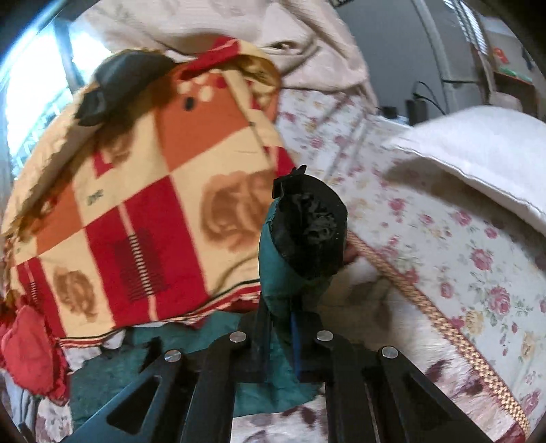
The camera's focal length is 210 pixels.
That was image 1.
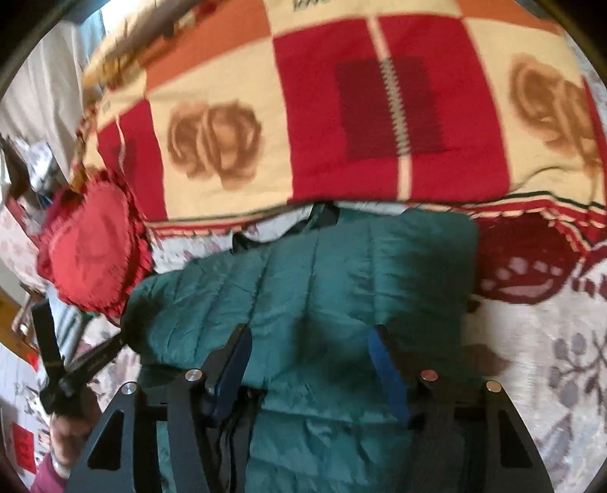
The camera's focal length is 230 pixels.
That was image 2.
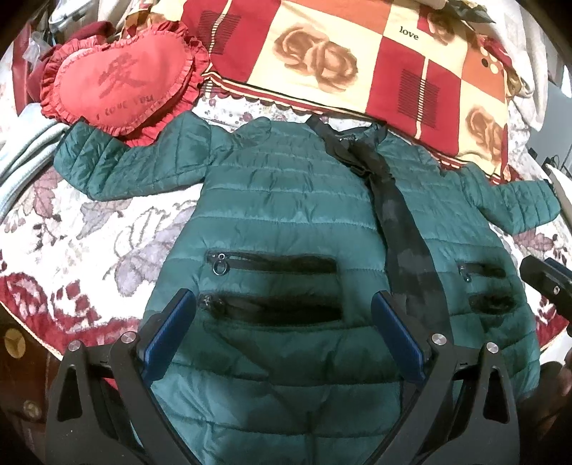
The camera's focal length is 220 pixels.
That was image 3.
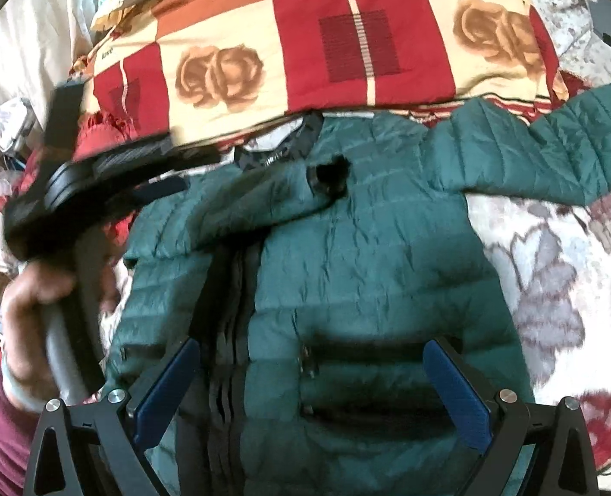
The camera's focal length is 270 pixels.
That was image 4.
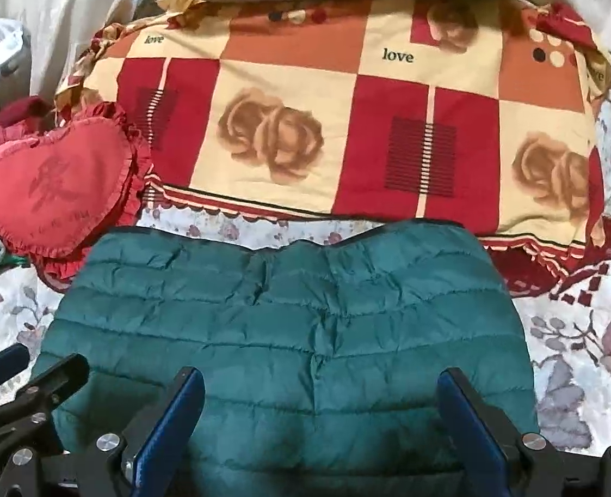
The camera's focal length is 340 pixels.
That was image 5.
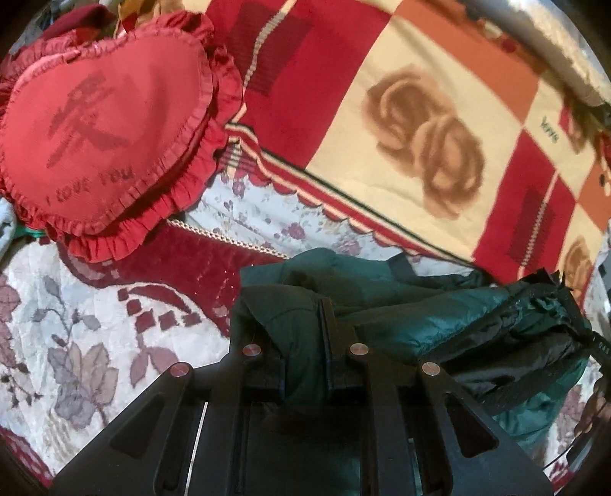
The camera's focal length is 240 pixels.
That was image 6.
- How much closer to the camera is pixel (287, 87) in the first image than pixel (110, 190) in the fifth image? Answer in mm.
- 221 mm
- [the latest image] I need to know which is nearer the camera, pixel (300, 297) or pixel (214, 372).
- pixel (214, 372)
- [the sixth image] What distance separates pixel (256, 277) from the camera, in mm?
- 241 mm
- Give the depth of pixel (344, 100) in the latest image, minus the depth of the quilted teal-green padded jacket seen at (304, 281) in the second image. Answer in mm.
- 41 mm
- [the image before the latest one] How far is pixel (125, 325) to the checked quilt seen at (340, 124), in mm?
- 465 mm
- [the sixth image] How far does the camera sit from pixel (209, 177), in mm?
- 284 mm
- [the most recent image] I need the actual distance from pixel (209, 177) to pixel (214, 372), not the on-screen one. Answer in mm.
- 270 mm
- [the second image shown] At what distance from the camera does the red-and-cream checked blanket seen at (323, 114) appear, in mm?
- 244 mm
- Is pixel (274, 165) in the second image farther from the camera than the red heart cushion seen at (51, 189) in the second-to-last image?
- no
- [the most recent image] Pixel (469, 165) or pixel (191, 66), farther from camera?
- pixel (469, 165)
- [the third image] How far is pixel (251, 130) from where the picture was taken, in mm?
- 387 mm
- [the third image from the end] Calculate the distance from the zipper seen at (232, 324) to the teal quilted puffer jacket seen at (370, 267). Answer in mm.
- 127 mm
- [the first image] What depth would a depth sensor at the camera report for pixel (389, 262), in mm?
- 215 mm
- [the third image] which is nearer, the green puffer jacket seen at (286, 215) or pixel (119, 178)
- the green puffer jacket seen at (286, 215)
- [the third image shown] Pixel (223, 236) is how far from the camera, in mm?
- 202 mm
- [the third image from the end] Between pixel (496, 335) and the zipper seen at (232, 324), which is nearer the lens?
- pixel (496, 335)
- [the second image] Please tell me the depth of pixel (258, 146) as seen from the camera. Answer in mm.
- 287 mm
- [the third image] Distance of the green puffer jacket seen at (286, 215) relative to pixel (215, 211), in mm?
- 73 mm
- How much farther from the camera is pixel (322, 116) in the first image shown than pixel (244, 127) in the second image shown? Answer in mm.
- 110 mm
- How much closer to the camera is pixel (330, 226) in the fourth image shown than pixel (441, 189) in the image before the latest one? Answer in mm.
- 270 mm
